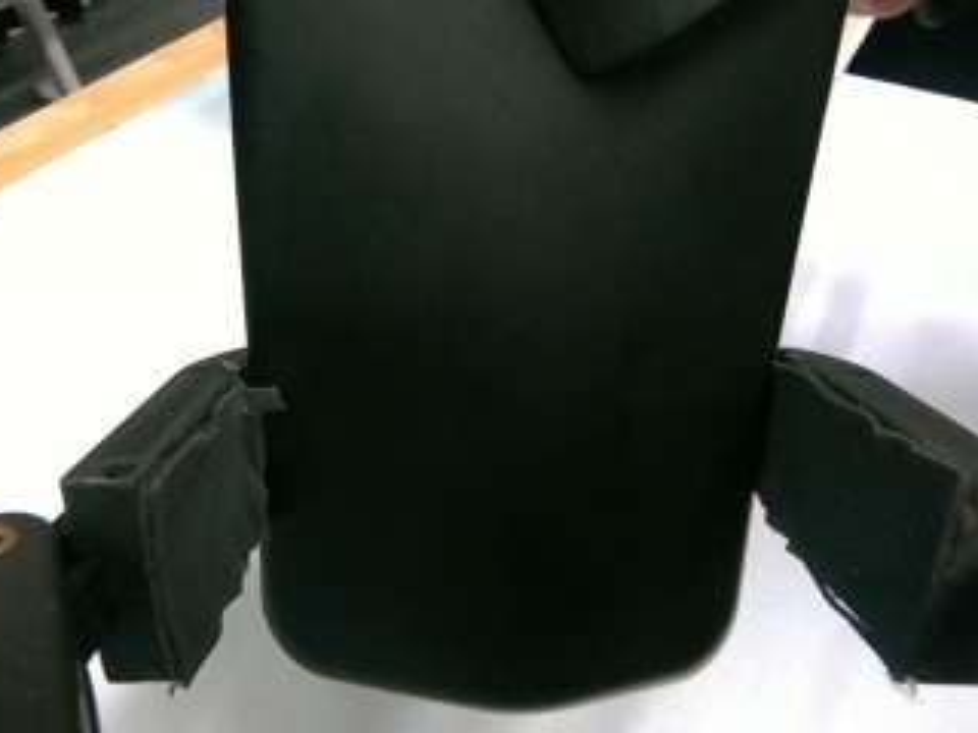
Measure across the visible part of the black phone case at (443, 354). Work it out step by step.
True size ≈ 6.9 cm
Edge pixels: (252, 354), (771, 354)
Size in the image = 771 - 252 = 519 px
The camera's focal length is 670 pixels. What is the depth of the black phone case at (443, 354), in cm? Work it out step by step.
Distance = focal length * true size / size in the image = 670 * 6.9 / 519 = 8.9 cm
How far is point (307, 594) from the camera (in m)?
0.10
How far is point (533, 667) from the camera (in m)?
0.10
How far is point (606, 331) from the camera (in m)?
0.09
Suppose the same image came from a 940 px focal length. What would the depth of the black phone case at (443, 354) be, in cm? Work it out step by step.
Distance = focal length * true size / size in the image = 940 * 6.9 / 519 = 12.5 cm
